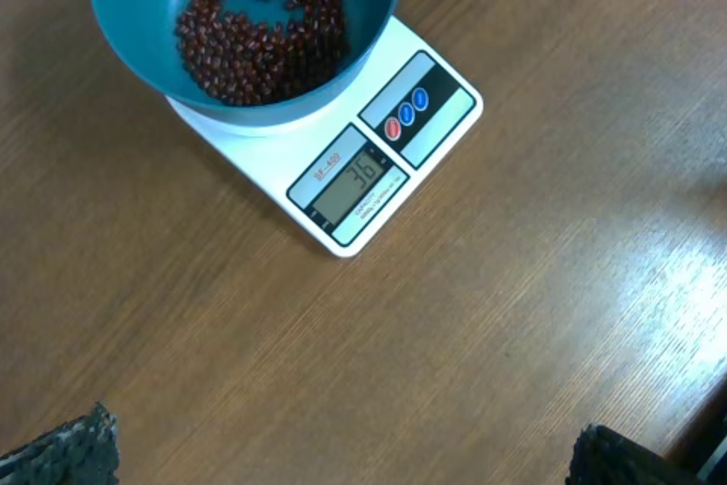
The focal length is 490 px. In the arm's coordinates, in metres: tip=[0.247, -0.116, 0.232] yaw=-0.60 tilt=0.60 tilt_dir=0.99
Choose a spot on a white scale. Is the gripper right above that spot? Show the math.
White scale: at (340, 164)
Where the gripper would land: (355, 374)
Error right in the image ≈ -0.012 m
Error up in the image ≈ 0.141 m
Image right, in the arm's axes = (cos(yaw), sin(yaw)) = (cos(-0.60), sin(-0.60)) = (0.825, -0.565)
Image up, in the arm's axes = (-sin(yaw), cos(yaw)) = (0.565, 0.825)
Move = error right × image right + error up × image up = -0.012 × (0.825, -0.565) + 0.141 × (0.565, 0.825) = (0.070, 0.123) m
Target = tip + move = (0.247, -0.116) + (0.070, 0.123) = (0.317, 0.007) m
Distance to move = √(0.070² + 0.123²) = 0.142 m
Lined up (within 0.02 m)? 0.142 ≥ 0.02, so no
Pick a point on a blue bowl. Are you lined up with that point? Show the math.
Blue bowl: at (137, 21)
Where the gripper would land: (355, 374)
Error right in the image ≈ -0.130 m
Error up in the image ≈ 0.208 m
Image right, in the arm's axes = (cos(yaw), sin(yaw)) = (cos(-0.60), sin(-0.60)) = (0.825, -0.565)
Image up, in the arm's axes = (-sin(yaw), cos(yaw)) = (0.565, 0.825)
Move = error right × image right + error up × image up = -0.130 × (0.825, -0.565) + 0.208 × (0.565, 0.825) = (0.010, 0.245) m
Target = tip + move = (0.247, -0.116) + (0.010, 0.245) = (0.257, 0.129) m
Distance to move = √(0.010² + 0.245²) = 0.245 m
Lined up (within 0.02 m)? 0.245 ≥ 0.02, so no
